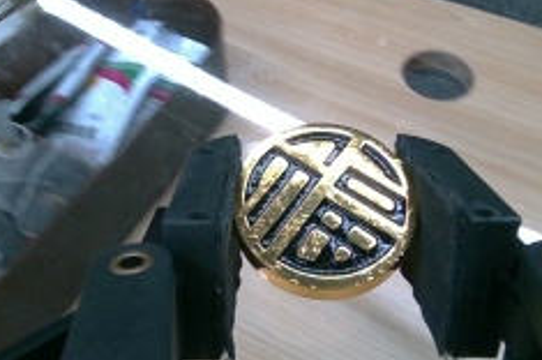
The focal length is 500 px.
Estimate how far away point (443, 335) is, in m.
0.08
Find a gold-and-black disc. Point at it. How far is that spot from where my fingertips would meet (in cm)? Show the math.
Where the fingertips would meet: at (313, 167), depth ≈ 11.2 cm
Gold-and-black disc: at (324, 190), depth ≈ 9.0 cm
Ahead = object depth - fingertip depth = 9.0 - 11.2 = -2.2 cm
Right of the fingertips ≈ 0.0 cm
Down from the fingertips ≈ 0.3 cm
Straight-line distance = sqrt(ahead^2 + right^2 + down^2) = sqrt((-2.2)^2 + 0.0^2 + 0.3^2) = 2.2 cm
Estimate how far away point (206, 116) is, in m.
0.31
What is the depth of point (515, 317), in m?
0.07
